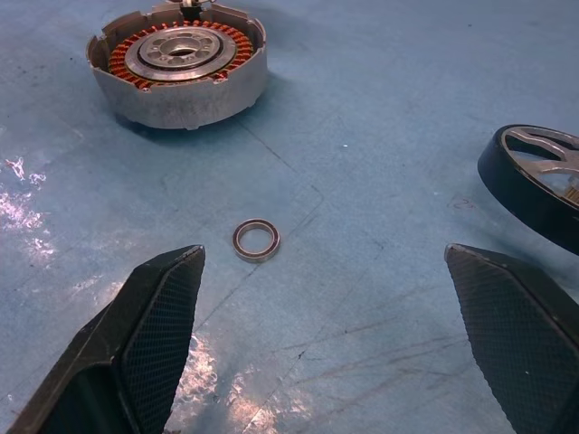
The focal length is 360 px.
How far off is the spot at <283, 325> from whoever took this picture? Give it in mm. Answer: It's about 137 mm away.
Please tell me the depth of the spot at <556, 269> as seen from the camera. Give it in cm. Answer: Maybe 15.4 cm.
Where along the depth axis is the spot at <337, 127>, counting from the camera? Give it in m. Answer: I'd estimate 0.210 m.
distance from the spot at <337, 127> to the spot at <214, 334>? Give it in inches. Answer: Somewhere around 5.3 in.
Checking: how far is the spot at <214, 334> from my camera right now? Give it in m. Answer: I'd say 0.135 m.
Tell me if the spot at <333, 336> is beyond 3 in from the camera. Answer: Yes.
